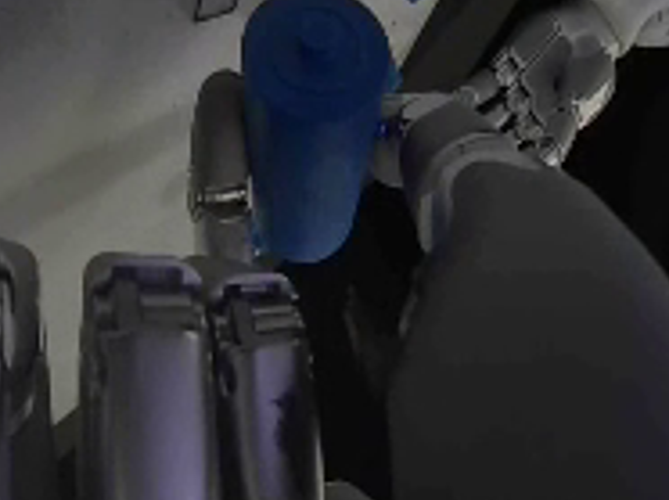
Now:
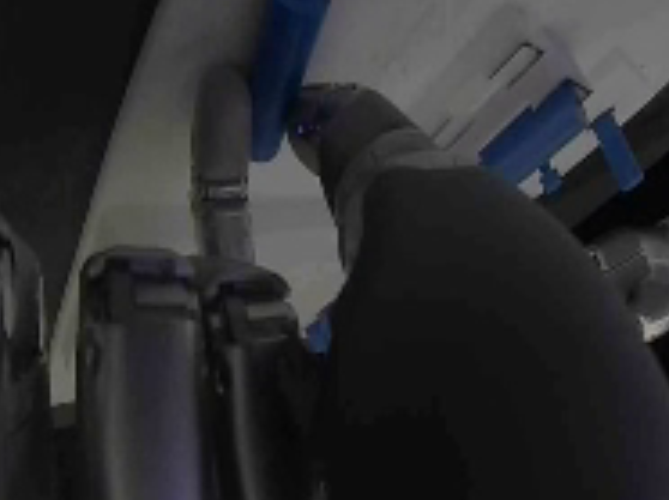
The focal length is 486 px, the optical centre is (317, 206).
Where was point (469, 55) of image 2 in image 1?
out of view
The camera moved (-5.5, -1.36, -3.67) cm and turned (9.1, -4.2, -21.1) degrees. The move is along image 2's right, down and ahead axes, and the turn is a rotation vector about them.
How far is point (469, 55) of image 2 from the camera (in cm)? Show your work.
Match in image 1: out of view, so can't triangulate
Depth ≈ 17.0 cm
